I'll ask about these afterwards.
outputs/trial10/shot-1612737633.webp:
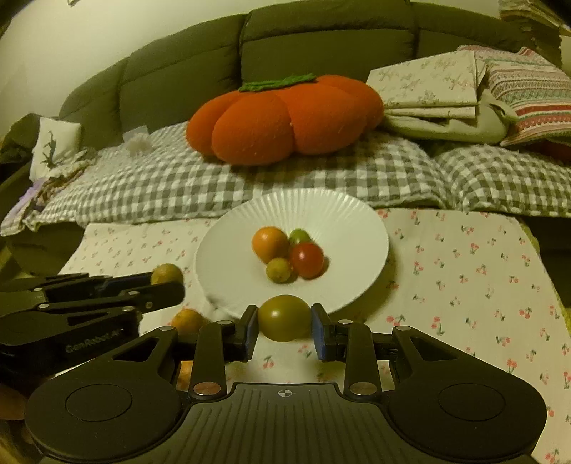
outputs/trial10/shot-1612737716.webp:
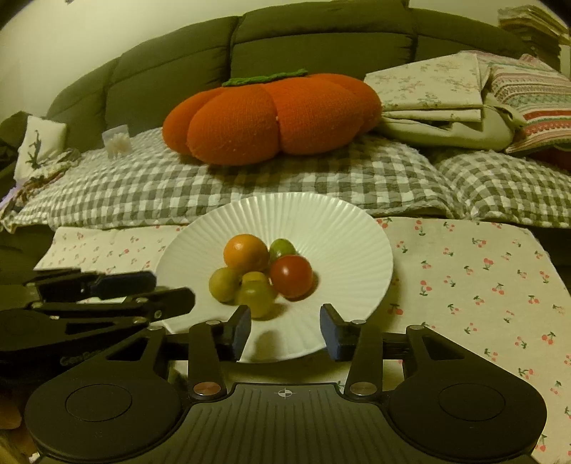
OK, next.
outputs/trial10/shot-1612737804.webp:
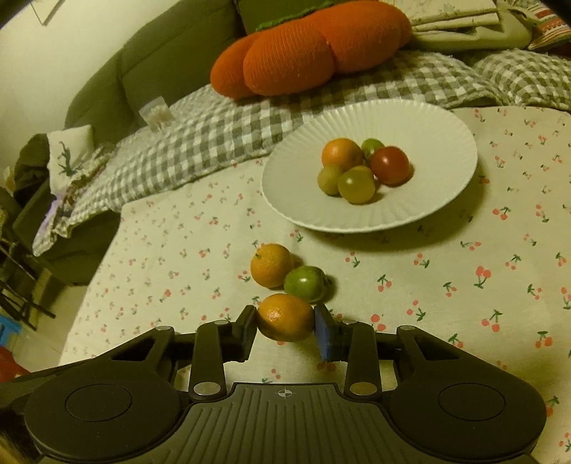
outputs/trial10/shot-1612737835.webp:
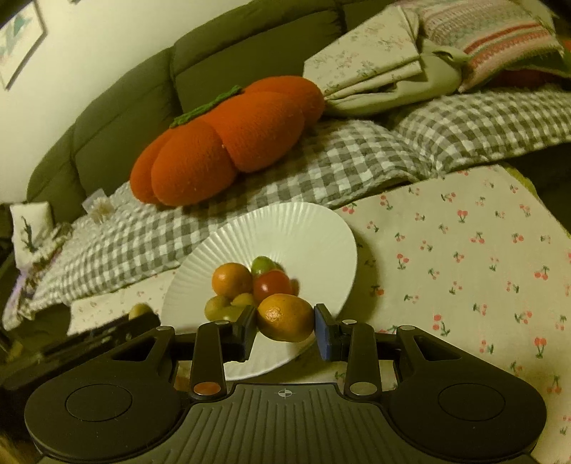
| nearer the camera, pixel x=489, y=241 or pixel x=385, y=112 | pixel x=489, y=241 |
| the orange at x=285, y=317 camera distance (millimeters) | 125 |
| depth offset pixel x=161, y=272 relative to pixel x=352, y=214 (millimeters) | 89 |
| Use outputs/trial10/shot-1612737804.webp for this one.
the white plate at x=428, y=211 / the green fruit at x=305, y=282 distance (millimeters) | 98 |
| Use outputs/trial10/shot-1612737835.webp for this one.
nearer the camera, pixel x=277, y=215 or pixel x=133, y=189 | pixel x=277, y=215 |
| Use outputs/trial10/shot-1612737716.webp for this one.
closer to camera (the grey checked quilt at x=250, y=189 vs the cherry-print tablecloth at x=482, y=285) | cherry-print tablecloth |
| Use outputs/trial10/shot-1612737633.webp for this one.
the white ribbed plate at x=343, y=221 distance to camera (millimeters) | 315 |
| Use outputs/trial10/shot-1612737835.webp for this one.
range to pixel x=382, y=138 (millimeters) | 347 |
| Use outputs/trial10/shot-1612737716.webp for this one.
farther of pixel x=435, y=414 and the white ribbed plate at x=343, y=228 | white ribbed plate at x=343, y=228 |
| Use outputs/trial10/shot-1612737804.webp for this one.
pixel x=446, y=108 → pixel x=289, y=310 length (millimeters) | 307 |
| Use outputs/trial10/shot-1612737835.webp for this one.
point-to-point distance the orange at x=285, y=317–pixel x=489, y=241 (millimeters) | 208 |
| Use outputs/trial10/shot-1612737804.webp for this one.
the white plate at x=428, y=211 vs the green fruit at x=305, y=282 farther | green fruit |
